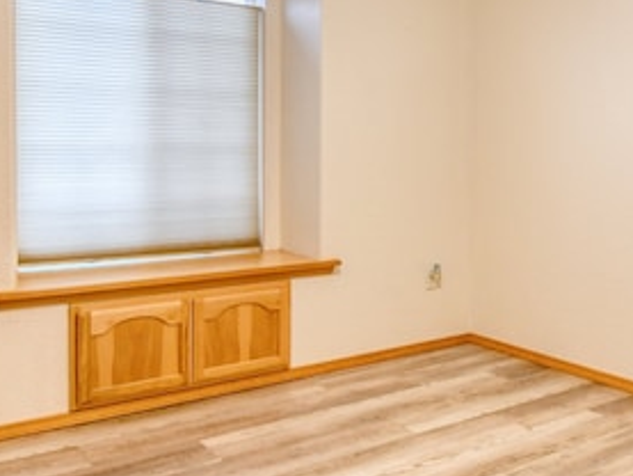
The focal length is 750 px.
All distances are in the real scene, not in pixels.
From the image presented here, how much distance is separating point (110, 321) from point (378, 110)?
170 centimetres

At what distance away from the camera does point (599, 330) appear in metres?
3.63

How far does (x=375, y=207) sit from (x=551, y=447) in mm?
1699

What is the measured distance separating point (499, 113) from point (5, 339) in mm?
2645

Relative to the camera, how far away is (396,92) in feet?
13.6

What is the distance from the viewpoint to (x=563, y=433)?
3030 millimetres

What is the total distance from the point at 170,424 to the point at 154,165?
129 cm

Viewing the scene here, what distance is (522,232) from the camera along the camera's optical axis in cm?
409

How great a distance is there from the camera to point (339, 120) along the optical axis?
13.1 feet

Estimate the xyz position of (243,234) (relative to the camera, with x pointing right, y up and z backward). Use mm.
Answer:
(-378, 28, -4303)

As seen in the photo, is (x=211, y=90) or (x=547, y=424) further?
(x=211, y=90)

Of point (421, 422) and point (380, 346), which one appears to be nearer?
point (421, 422)

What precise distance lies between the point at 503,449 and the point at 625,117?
5.40 feet

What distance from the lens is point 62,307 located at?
344cm

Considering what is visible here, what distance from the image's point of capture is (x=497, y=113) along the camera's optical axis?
420cm

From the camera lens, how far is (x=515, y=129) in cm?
407

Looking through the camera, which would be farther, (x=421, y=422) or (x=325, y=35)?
(x=325, y=35)

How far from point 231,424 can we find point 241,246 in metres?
1.18

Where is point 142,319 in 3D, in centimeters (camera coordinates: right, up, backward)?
(-73, -34, -356)

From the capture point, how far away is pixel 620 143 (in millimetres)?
3425

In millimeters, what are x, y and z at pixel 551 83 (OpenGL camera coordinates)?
(1241, 815, -3791)
